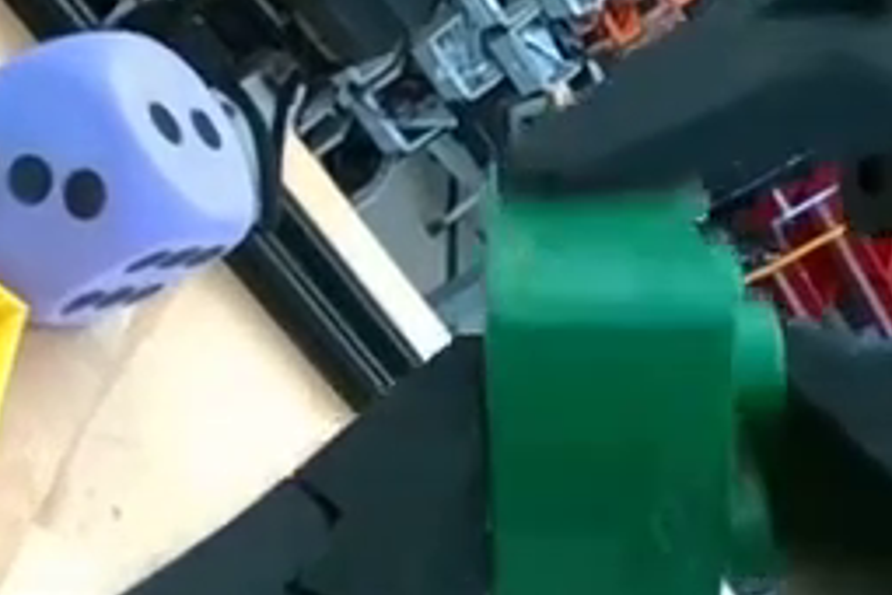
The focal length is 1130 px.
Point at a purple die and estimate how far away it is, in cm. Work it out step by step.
Pixel: (92, 155)
Edges: (29, 54), (149, 295)
Size in the image = √((149 − 29)² + (295 − 54)²) = 269 px
True size ≈ 9.3 cm
Distance from the camera = focal length × true size ÷ size in the image = 1130 × 9.3 ÷ 269 = 39.1 cm
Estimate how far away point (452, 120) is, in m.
2.238
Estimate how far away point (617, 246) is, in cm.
10.1
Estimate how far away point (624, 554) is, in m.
0.090
